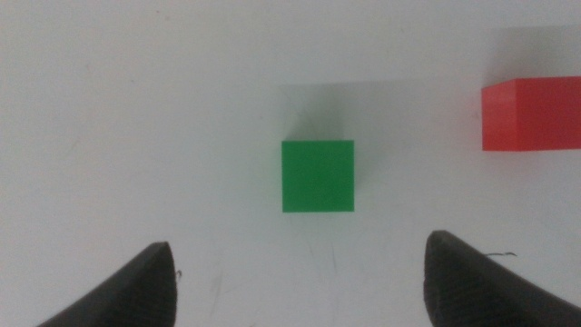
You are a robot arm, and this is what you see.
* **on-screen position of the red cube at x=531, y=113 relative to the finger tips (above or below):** Above
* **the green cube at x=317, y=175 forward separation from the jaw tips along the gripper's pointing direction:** 147 millimetres
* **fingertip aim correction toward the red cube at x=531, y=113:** 148 millimetres to the right / 9 millimetres up
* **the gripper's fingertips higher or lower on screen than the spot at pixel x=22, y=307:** Higher
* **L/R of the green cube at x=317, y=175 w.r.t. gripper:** Right
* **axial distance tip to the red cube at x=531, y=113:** 153 millimetres
